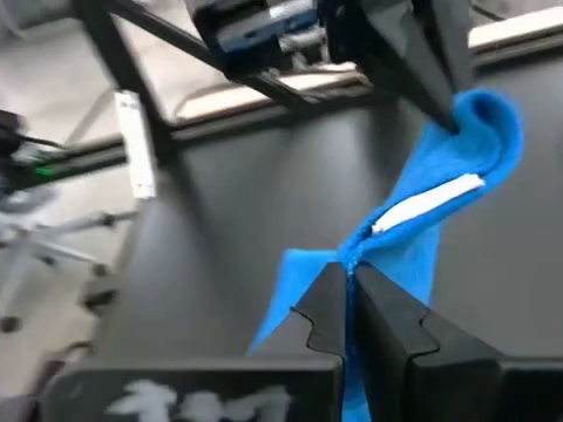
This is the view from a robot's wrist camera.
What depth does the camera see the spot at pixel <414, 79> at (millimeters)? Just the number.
150
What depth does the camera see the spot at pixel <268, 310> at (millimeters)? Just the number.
330
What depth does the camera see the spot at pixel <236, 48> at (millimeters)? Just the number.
183
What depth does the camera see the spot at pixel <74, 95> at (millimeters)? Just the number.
3577
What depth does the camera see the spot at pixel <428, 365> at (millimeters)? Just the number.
53
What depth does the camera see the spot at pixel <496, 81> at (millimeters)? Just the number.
514
